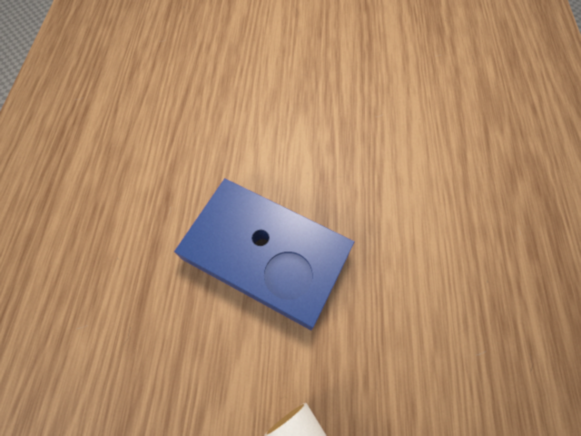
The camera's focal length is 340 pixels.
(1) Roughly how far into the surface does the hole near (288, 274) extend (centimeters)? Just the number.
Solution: 0.3
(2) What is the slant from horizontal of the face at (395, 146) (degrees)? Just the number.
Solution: 0
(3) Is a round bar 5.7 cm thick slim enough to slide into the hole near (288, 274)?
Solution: No.
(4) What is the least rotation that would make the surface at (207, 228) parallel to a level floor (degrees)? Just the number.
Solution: 0
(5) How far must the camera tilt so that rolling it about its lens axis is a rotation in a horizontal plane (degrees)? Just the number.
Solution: 23
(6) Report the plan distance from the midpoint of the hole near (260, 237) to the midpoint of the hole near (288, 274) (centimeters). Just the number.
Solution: 3.6
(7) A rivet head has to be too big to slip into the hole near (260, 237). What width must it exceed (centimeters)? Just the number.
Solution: 1.4
